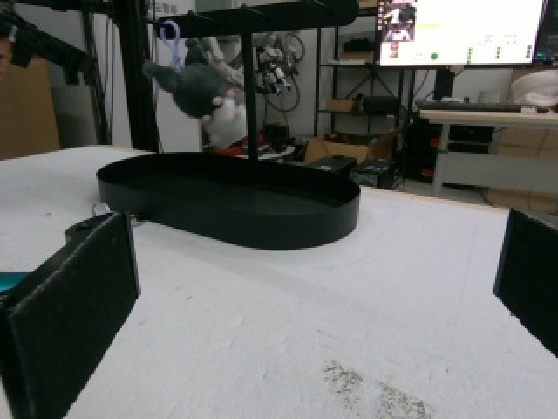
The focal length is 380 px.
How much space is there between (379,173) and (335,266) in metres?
1.564

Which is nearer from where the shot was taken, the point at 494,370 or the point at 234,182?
the point at 494,370

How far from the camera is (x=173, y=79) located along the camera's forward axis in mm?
434

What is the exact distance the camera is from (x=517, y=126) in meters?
1.234

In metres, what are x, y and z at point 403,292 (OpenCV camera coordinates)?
(0.080, 0.053, 0.244)

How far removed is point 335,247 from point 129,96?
1362 mm

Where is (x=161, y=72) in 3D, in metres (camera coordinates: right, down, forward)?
(-0.136, -0.159, 0.437)

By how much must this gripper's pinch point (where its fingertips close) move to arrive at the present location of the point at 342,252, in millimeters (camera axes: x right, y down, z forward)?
(42, 27, 187)

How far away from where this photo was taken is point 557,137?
6.457ft

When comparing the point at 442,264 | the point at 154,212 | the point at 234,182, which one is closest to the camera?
the point at 442,264

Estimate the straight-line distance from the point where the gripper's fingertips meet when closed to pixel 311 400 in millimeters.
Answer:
93

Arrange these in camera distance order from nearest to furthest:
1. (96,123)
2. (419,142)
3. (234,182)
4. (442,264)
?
(442,264) < (234,182) < (96,123) < (419,142)

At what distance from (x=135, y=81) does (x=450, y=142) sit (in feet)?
6.359

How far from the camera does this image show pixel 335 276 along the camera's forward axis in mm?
262

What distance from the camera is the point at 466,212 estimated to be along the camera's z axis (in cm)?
38.4

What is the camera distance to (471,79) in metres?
2.661

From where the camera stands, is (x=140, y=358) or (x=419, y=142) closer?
(x=140, y=358)

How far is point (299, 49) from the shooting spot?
10.829 ft

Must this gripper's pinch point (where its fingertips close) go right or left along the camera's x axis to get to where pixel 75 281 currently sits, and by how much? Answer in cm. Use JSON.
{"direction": "left", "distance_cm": 4.3}

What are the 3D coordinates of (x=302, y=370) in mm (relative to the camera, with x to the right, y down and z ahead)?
(11, 77, 180)

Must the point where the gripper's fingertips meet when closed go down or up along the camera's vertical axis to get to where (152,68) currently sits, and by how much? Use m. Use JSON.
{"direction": "up", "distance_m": 0.171}

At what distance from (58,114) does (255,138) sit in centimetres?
223.4

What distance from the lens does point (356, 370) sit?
0.592 feet

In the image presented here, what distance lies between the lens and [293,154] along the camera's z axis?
3190 mm

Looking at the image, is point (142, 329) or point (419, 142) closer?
point (142, 329)

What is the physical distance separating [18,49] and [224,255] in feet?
1.002

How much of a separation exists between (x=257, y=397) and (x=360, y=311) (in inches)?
3.37
